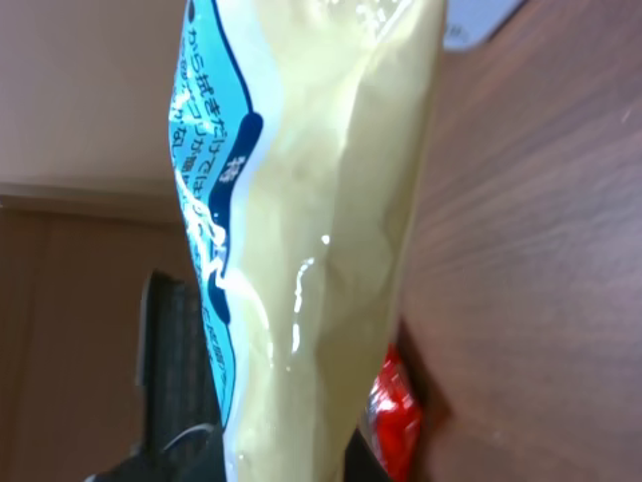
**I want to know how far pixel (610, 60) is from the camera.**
Approx. 0.186 m

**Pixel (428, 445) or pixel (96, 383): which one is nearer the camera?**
Pixel (428, 445)

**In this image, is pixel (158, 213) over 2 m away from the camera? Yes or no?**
No

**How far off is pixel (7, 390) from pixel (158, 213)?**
Approx. 0.499 m

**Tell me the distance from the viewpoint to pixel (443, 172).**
Approx. 0.324 m

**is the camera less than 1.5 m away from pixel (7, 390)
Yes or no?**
Yes

